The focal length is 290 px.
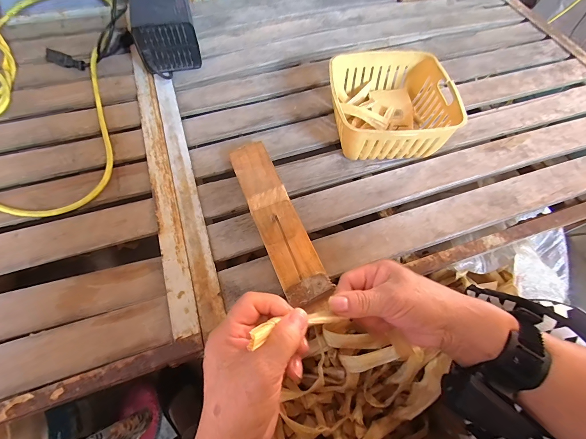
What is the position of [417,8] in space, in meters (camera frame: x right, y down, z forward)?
(0.289, -0.491, 0.668)

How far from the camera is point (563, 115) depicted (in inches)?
20.99

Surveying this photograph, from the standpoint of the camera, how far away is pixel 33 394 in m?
0.318

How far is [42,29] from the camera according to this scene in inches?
23.98

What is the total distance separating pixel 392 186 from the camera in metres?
0.446

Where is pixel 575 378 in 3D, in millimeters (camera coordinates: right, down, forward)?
(227, 128, 230)

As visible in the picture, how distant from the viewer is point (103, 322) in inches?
14.04

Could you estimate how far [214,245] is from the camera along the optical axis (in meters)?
0.408

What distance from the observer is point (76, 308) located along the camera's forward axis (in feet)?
1.193

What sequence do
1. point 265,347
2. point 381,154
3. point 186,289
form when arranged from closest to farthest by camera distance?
1. point 265,347
2. point 186,289
3. point 381,154

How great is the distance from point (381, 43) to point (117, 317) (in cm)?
69.4

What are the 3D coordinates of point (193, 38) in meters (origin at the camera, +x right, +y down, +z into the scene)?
(-0.180, -0.328, 0.519)

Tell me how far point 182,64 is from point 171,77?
0.034m

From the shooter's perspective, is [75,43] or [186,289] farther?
[75,43]

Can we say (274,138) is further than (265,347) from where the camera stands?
Yes

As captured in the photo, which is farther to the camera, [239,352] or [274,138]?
[274,138]

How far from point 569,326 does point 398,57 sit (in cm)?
44.3

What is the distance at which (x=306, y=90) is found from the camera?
55.3 cm

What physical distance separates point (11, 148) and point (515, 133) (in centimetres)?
86.6

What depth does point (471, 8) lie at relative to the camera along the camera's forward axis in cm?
67.8

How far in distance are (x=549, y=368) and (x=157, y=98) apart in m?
0.648

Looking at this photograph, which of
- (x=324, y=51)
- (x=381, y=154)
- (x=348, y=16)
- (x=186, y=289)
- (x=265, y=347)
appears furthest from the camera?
(x=348, y=16)

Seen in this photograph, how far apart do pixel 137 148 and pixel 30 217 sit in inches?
7.00
